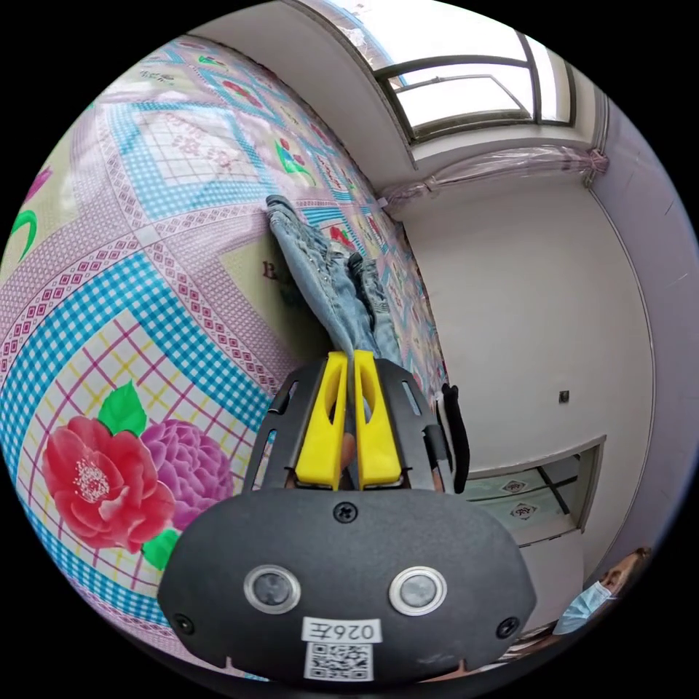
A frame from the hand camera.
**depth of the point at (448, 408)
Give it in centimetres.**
147.7 cm

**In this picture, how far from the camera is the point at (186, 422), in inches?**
7.1 in

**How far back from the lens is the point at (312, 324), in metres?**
0.434 m

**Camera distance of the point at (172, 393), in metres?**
0.173 m

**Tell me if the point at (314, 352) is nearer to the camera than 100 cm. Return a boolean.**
true

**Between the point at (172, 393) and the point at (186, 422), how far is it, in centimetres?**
3.7 cm

